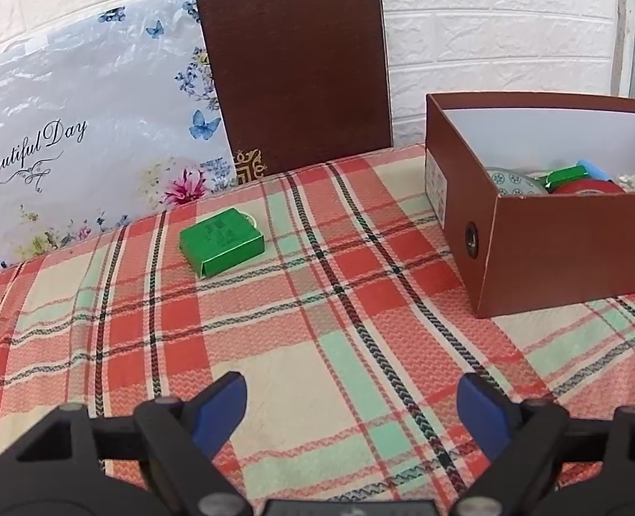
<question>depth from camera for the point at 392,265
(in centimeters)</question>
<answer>34.3 cm</answer>
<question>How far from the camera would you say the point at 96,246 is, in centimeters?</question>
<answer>42.9 cm</answer>
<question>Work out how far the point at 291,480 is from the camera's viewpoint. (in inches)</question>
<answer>8.2 in</answer>
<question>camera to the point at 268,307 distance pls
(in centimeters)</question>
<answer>32.4 cm</answer>
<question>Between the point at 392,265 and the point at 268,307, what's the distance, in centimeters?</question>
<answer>10.2 cm</answer>
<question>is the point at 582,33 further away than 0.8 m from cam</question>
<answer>nope</answer>
